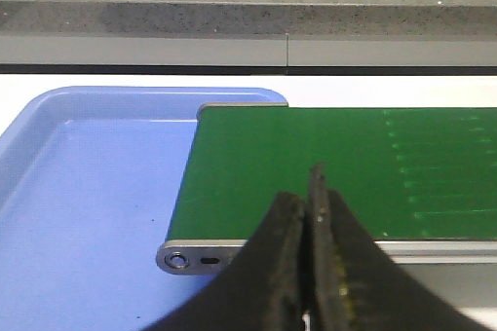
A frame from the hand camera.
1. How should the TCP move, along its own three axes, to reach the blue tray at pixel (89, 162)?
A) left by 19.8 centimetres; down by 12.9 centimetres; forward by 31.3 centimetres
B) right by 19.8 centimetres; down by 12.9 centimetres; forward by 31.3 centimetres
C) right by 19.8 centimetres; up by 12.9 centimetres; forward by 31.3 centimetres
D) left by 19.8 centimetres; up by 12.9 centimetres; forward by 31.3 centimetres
A)
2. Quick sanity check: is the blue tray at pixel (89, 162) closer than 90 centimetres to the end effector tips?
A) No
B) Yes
B)
